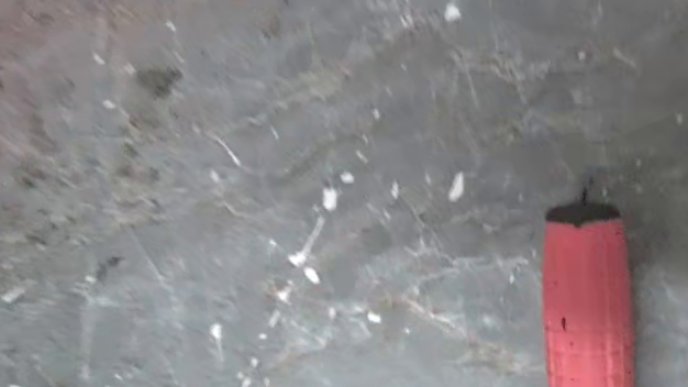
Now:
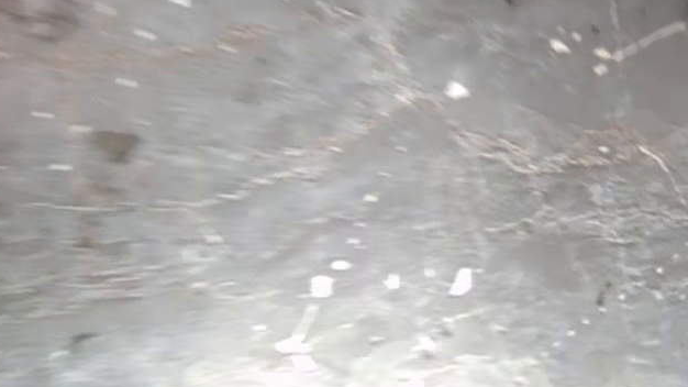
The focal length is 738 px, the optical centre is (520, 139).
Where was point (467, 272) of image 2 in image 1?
[462, 176]
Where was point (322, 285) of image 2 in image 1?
[331, 197]
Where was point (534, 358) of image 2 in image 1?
[525, 258]
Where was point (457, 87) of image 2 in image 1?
[453, 10]
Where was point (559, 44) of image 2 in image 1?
out of view
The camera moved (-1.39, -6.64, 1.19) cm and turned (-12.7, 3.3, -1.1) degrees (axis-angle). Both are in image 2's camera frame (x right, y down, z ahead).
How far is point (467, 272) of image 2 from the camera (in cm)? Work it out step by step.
Same point in image 1: (462, 176)
Lens distortion: small, but non-square pixels can throw off triangulation
Depth by eye: about 18.5 cm
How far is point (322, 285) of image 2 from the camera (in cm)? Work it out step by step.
Same point in image 1: (331, 197)
Lens distortion: small, but non-square pixels can throw off triangulation
Depth by eye: about 19.0 cm
